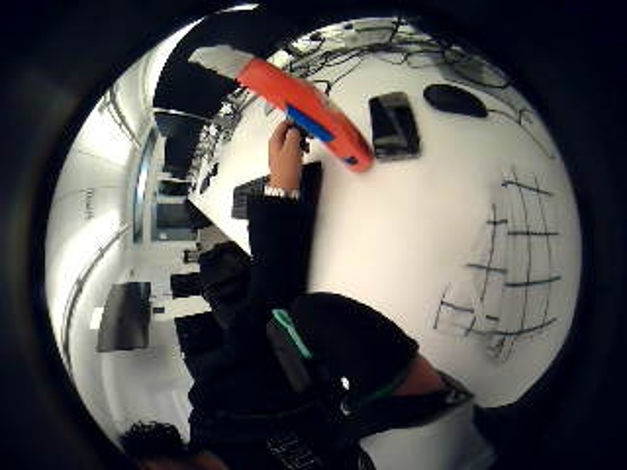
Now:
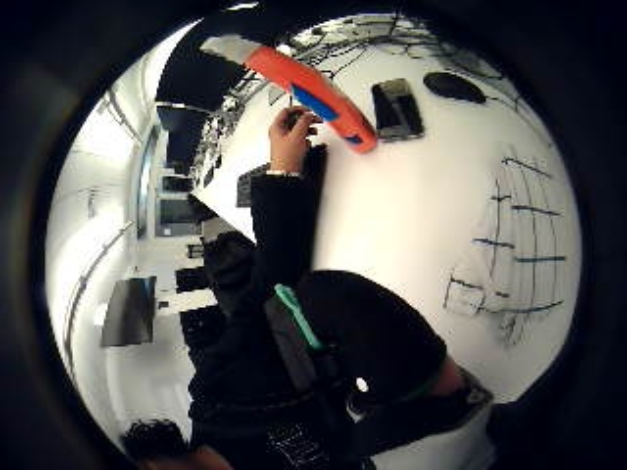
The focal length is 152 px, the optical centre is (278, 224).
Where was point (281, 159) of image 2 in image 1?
[277, 176]
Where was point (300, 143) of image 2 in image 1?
[296, 160]
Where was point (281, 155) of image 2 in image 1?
[278, 171]
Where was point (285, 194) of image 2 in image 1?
[280, 214]
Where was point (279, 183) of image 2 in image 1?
[275, 202]
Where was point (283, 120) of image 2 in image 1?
[279, 136]
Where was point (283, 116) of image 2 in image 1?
[279, 131]
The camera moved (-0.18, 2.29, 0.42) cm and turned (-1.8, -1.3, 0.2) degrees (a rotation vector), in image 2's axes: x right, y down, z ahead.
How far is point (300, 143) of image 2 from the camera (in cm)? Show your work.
Match in image 1: (296, 160)
Lens distortion: too large to triangulate
Depth by eye ≈ 24.2 cm
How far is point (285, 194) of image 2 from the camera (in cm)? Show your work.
Match in image 1: (280, 214)
Lens distortion: small
Corrected for the turn = (280, 214) rotated by (1.8, 1.3, -0.2) degrees = (283, 209)
Parallax in y = 209 - 194 = 15 px
Pixels from centre = 209 - 224 = -15 px
Depth = (focal length × move down - pixels from centre × move ahead) / parallax = (152 × 2.29 - (-15) × 0.42) / 15 = (348.08 - (-6.3)) / 15 = 354.38 / 15 = 23.6 cm
